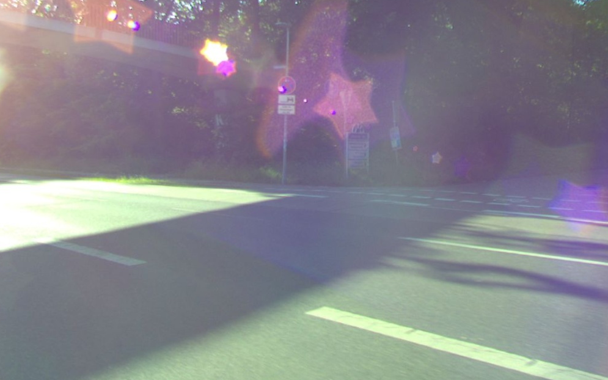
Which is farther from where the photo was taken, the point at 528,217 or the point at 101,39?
the point at 101,39

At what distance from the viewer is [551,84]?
116 ft

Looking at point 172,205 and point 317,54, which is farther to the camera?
point 317,54

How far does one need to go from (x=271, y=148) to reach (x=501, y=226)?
1836 centimetres

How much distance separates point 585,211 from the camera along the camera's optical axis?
1097 centimetres

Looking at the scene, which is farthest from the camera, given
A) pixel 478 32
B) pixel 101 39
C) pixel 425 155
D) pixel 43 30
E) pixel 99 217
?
pixel 478 32

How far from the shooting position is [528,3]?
30.1 metres

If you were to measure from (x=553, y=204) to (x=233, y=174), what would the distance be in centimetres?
1510

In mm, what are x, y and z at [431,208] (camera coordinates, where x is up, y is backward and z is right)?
(-348, -11818, 2499)

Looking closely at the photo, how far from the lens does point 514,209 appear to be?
37.6ft

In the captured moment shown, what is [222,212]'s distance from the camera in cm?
1216

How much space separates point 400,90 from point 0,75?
111 ft

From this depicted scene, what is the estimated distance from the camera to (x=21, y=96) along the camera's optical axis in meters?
40.6

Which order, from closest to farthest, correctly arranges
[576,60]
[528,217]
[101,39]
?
[528,217] → [101,39] → [576,60]

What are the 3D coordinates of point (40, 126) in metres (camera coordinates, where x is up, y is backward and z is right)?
(3.95, -40.48, -16.33)

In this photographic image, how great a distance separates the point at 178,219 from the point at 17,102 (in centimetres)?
3779

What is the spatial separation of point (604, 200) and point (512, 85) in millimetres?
21109

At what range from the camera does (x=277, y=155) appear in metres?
26.2

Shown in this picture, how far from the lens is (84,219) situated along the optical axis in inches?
488

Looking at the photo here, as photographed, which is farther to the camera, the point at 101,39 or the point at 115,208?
the point at 101,39

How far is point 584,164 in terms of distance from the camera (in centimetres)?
3576

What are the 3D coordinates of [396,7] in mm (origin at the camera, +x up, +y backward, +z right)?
(6553, -21812, 3395)

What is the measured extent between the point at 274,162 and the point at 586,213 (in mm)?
16970
